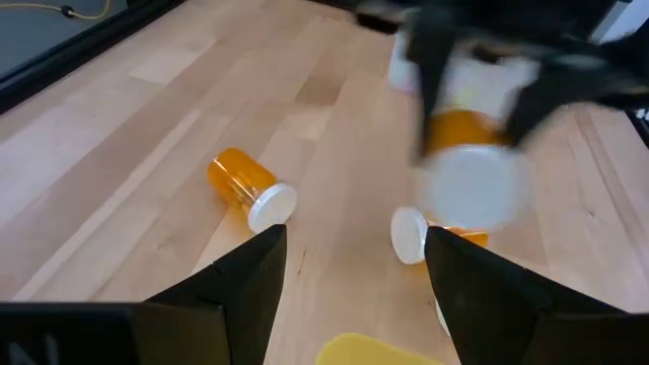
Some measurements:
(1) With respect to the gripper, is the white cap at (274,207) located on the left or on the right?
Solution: Left.
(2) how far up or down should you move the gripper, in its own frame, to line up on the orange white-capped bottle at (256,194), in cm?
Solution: Down by 3.6 centimetres.
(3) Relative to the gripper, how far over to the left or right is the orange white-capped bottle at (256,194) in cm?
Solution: Left by 6.5 centimetres.
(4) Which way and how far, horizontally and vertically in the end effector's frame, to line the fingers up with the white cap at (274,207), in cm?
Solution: Left by 5.2 centimetres; down by 4.7 centimetres.
